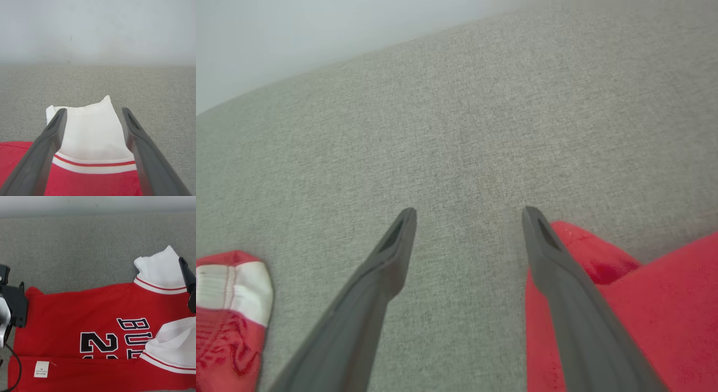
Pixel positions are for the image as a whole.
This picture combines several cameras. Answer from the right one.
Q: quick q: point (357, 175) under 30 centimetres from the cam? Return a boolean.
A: True
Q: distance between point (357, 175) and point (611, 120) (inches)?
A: 6.5 inches.
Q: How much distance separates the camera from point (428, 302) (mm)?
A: 135 millimetres.
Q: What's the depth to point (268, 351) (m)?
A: 0.145 metres.
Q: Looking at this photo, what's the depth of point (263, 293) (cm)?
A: 15.1 centimetres.
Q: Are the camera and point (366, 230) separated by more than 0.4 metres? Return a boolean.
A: False
